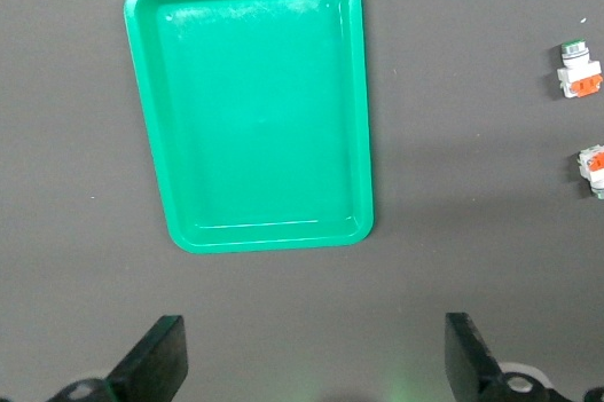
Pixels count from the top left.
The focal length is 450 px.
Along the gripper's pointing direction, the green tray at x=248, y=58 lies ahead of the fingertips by 38.3 centimeters.
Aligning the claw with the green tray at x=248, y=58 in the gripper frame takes 10.6 centimeters to the left and 16.9 centimeters up.
